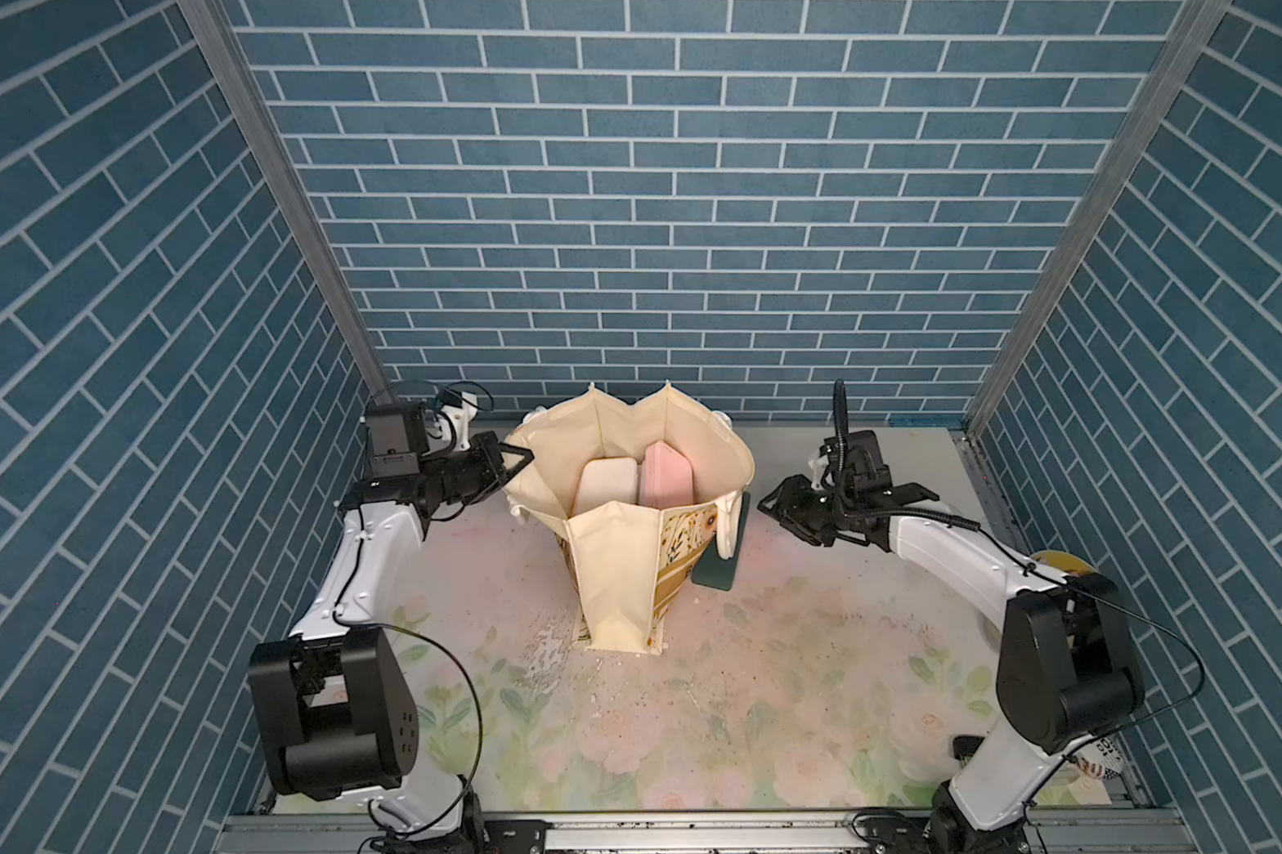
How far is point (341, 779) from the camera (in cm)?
45.4
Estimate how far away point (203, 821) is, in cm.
73.6
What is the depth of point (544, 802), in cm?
79.6
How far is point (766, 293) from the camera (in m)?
1.04
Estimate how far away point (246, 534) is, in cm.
81.2
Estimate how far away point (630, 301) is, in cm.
105.5
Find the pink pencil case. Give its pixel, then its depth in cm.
(666, 474), 92.9 cm
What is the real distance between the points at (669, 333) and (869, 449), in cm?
49.7
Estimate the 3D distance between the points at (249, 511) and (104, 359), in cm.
27.2
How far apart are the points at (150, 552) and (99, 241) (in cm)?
32.1
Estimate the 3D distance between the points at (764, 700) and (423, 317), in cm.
86.3
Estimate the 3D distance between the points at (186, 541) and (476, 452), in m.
0.35
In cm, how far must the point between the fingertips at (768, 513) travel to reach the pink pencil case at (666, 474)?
16.9
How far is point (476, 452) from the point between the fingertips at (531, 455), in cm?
10.5
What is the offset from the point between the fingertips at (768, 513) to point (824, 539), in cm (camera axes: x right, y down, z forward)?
6.5, 3.2, -7.9
